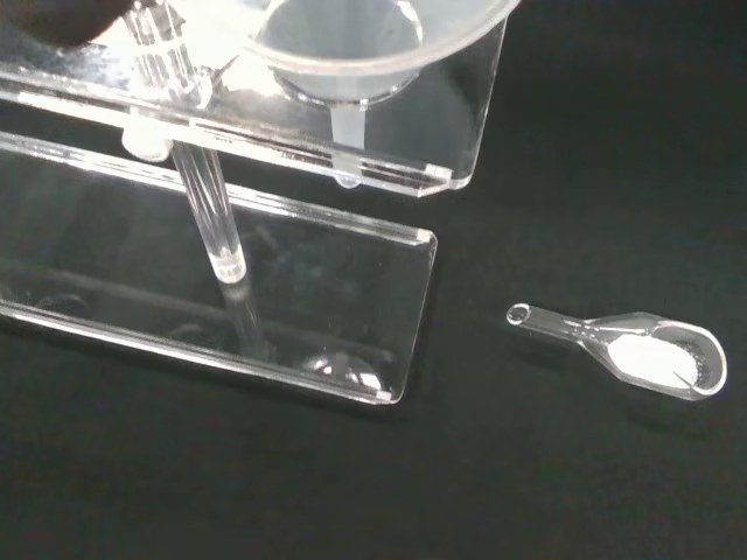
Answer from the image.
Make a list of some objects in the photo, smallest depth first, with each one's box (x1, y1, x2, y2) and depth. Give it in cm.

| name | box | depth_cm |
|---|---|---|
| clear glass weighing scoop | [507, 303, 727, 400] | 35.2 |
| clear acrylic rack | [0, 0, 518, 405] | 36.3 |

